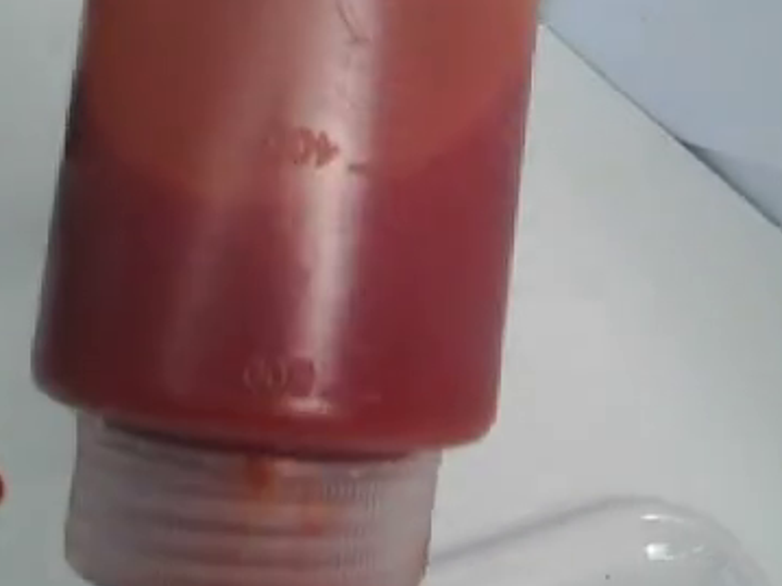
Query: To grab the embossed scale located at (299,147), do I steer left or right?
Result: left
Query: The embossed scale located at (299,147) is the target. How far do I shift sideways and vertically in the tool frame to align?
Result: left 12 mm, up 41 mm
